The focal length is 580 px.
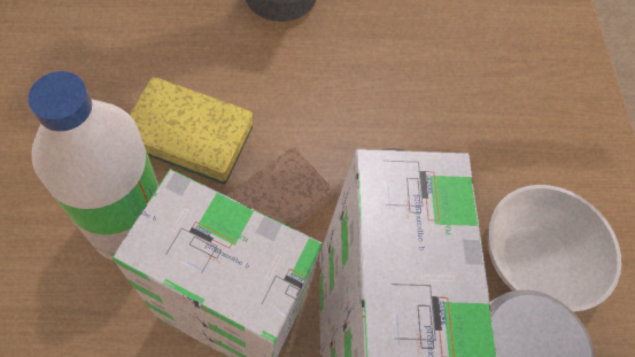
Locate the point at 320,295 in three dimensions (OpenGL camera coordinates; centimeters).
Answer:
(0.2, -9.0, -45.9)

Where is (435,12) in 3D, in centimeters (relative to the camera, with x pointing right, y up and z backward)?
(12.0, 17.0, -59.8)

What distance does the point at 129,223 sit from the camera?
0.396 metres

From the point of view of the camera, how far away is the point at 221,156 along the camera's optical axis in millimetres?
479

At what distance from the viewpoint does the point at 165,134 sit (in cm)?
48.2

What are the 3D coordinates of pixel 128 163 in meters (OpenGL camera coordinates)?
(-0.114, 0.009, -0.344)

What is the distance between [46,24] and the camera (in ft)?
1.797

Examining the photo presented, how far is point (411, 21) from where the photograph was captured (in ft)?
1.937

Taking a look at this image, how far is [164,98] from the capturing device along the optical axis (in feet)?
1.629

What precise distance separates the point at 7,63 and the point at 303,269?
15.38 inches

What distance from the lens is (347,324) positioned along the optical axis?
319 mm

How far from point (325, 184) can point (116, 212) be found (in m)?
0.171

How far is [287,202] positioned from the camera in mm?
465

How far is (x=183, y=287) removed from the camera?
0.977ft
